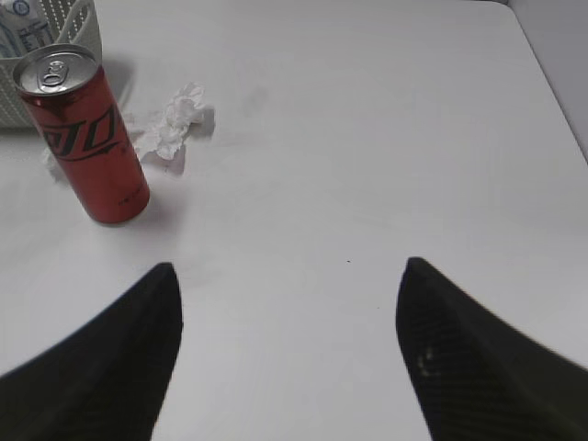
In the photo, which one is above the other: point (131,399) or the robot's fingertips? the robot's fingertips
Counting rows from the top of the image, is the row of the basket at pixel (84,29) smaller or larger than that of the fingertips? smaller
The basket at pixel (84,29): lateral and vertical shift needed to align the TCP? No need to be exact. left by 18 cm, up by 5 cm
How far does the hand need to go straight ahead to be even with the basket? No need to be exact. 36 cm
